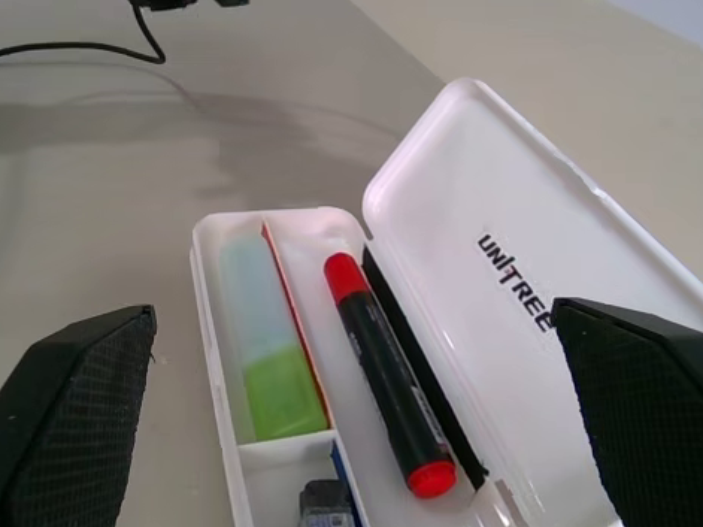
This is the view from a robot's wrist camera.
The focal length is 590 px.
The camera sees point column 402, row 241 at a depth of 30 cm.
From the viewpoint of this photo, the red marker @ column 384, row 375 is 24 cm away.
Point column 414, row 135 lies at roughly 31 cm from the camera.
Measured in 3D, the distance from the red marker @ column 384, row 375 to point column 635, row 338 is 17 cm.
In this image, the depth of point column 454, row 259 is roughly 27 cm.
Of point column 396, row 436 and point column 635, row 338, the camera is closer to point column 635, row 338.
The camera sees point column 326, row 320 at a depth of 29 cm.
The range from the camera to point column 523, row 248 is 24 cm.
